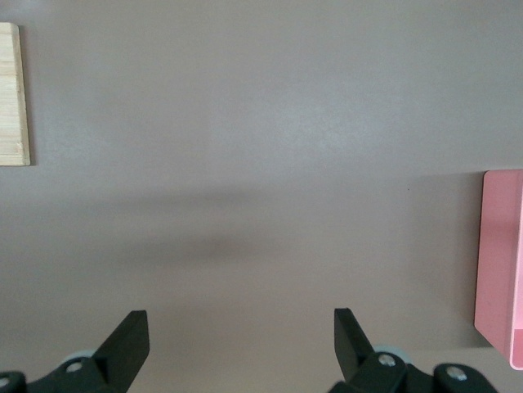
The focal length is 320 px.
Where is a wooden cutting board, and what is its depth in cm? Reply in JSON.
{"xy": [13, 118], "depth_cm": 53.7}
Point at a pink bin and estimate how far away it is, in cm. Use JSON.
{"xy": [498, 321], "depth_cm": 51.9}
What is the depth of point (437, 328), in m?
0.59
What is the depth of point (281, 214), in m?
0.57
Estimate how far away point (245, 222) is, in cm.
57.3
